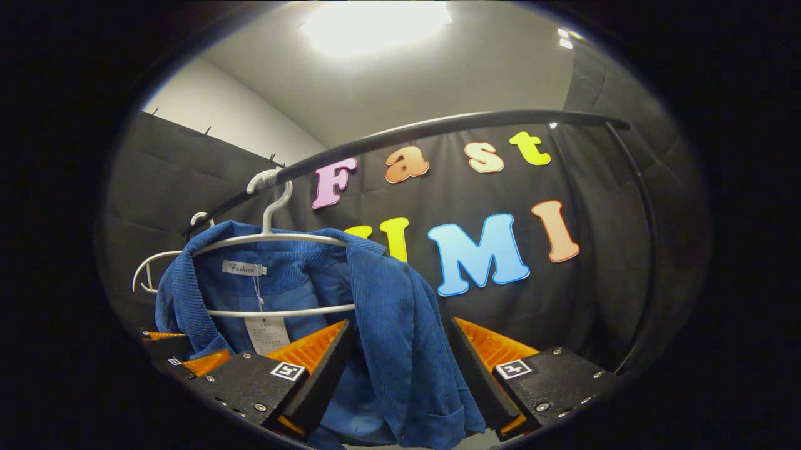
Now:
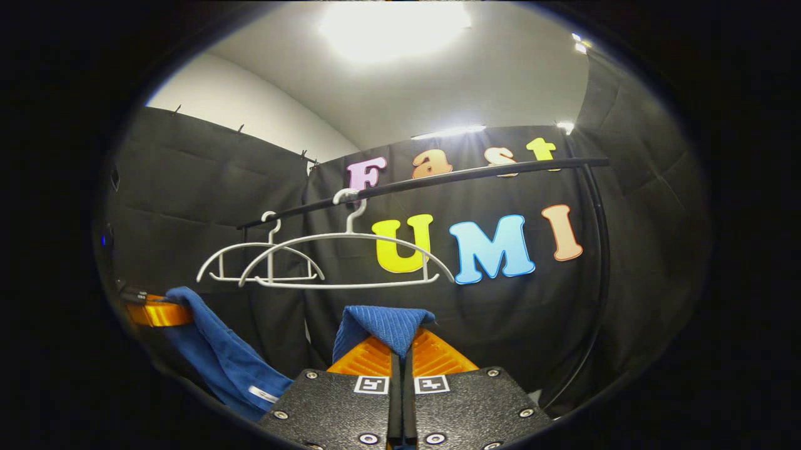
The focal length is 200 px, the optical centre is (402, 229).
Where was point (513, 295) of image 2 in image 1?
[507, 305]
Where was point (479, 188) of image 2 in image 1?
[460, 186]
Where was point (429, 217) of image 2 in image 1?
[404, 221]
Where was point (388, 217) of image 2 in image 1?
[359, 223]
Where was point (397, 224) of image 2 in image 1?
[368, 230]
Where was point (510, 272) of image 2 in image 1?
[501, 279]
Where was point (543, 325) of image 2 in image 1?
[543, 335]
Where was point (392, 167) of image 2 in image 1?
[363, 167]
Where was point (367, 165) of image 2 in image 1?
[336, 167]
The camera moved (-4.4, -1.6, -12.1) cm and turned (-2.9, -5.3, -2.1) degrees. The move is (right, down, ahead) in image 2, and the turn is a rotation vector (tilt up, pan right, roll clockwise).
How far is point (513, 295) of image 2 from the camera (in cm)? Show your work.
Same point in image 1: (507, 305)
Lens distortion: too large to triangulate
Estimated depth: about 69.0 cm
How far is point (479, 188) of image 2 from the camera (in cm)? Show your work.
Same point in image 1: (460, 186)
Lens distortion: too large to triangulate
Estimated depth: about 91.2 cm
